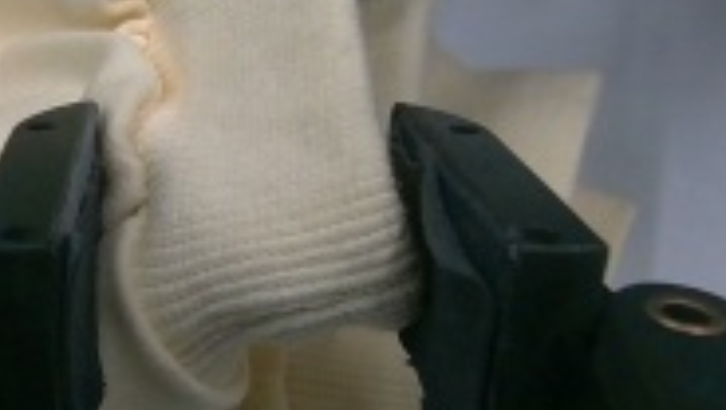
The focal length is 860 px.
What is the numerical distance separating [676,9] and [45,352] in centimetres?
18.2

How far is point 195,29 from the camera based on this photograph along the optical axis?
102 millimetres

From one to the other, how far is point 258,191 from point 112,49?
0.029 m

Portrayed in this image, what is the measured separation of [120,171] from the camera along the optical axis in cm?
9.5

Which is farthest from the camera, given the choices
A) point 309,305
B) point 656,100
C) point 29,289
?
point 656,100

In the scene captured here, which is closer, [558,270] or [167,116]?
[558,270]

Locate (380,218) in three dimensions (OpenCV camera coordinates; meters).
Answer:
(0.001, 0.001, 0.093)

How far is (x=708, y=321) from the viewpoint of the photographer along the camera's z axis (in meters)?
0.079

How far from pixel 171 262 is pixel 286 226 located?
1.3cm

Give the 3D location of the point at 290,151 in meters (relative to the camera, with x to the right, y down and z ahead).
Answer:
(-0.008, -0.006, 0.095)

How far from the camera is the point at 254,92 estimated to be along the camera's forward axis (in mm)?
98

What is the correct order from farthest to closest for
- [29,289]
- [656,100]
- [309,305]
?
1. [656,100]
2. [309,305]
3. [29,289]

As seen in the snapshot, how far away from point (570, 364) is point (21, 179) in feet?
0.175

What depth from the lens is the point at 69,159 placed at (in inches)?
3.30

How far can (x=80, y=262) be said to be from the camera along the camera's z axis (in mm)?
79

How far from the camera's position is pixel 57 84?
0.113m

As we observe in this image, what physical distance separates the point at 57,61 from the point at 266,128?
0.119 ft

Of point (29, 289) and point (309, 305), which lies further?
point (309, 305)

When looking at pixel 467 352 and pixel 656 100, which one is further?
pixel 656 100

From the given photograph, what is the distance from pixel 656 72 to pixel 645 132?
0.017 m

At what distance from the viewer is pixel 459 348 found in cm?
8.2

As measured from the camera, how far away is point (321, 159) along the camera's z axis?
9.5 cm

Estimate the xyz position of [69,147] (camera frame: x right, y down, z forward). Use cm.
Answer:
(-3.1, -0.6, 8.6)
